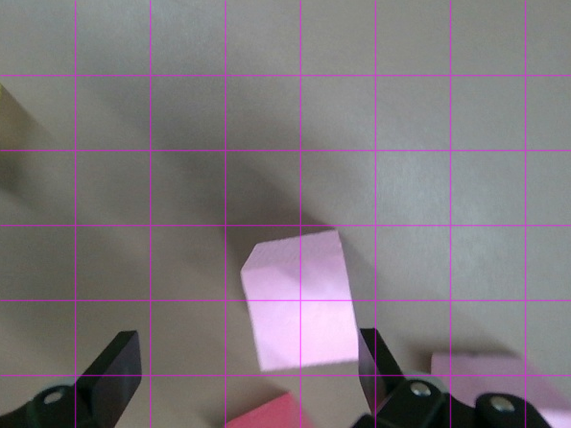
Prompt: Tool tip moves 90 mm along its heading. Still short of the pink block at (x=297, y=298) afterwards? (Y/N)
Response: N

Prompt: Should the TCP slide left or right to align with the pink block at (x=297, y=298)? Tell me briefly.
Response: Going by the photo, right.

